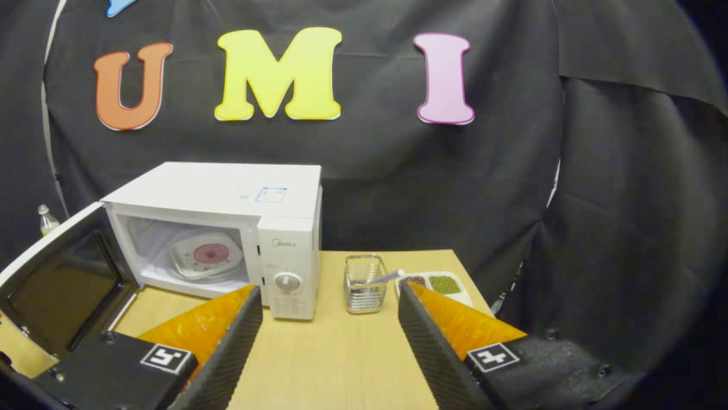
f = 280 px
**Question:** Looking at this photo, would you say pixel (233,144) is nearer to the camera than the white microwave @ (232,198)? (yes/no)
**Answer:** no

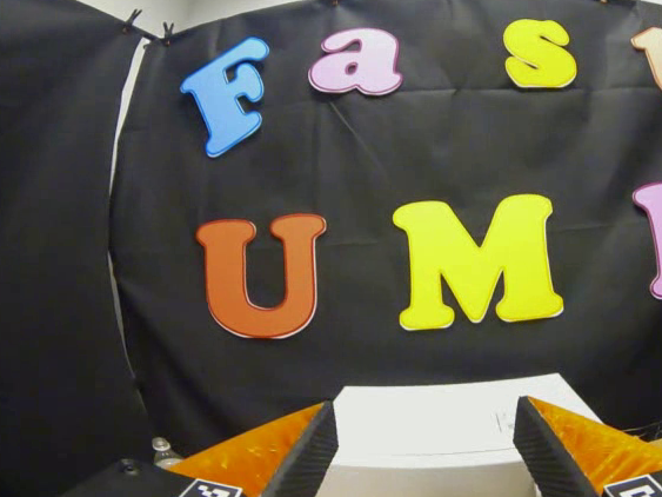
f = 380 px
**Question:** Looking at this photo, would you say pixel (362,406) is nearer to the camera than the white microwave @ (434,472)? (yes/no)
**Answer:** no

